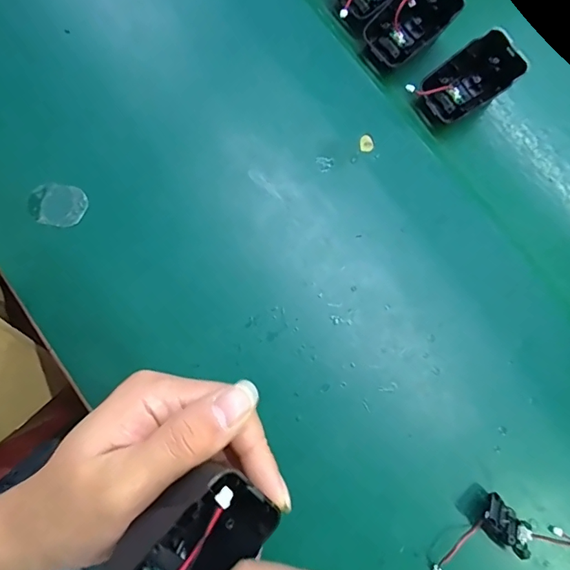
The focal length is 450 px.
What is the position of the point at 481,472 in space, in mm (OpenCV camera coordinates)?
(126, 121, 286)

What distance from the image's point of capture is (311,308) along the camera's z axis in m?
0.302

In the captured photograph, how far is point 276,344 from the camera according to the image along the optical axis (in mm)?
295

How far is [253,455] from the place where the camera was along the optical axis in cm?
18.4

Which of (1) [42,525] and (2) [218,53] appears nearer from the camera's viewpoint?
(1) [42,525]

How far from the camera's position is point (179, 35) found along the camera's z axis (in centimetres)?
33.5

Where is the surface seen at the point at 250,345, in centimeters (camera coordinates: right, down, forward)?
(-2.3, 4.0, 29.2)

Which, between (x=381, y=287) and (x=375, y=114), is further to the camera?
(x=375, y=114)

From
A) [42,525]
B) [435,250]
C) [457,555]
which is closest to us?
[42,525]

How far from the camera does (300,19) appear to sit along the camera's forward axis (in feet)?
1.171

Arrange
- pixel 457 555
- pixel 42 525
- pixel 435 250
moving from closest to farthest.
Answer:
pixel 42 525 → pixel 457 555 → pixel 435 250

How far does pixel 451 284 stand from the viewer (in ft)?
1.049

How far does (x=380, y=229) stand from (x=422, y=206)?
0.132 ft

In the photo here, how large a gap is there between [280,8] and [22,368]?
33.4 centimetres

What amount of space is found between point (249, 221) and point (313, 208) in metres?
0.047

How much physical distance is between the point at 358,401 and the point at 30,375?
0.758ft

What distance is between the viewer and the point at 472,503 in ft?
0.927

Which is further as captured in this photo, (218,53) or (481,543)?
(218,53)

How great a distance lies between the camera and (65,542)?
0.548 ft

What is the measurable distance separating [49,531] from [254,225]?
0.211m

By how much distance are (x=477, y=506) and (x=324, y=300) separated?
0.162m

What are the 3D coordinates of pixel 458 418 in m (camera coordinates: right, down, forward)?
(0.114, 0.087, 0.292)

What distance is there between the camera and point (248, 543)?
17.8 centimetres
